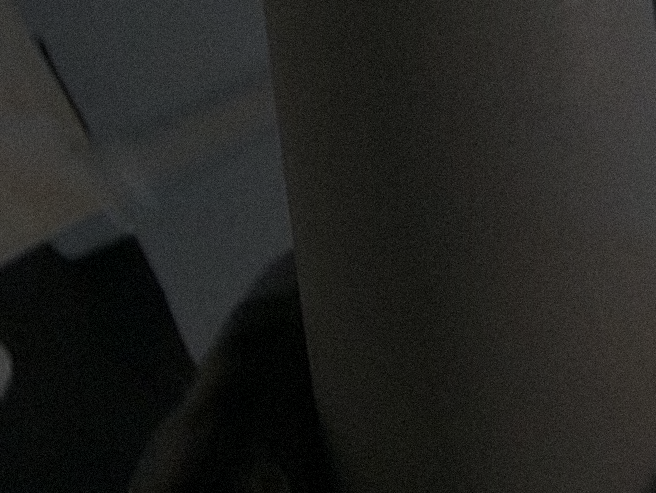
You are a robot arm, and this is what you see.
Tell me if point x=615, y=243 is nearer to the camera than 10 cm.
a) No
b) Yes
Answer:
b) Yes
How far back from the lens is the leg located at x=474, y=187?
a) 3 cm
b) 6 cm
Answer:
b) 6 cm
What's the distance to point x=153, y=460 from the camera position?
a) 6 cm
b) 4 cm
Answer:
a) 6 cm
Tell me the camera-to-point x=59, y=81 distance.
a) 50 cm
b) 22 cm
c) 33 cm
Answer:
a) 50 cm
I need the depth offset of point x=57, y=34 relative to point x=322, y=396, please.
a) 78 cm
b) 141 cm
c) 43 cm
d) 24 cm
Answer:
c) 43 cm
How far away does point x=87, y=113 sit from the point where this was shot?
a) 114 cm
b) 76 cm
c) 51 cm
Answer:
c) 51 cm
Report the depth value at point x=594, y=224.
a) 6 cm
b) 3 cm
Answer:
a) 6 cm
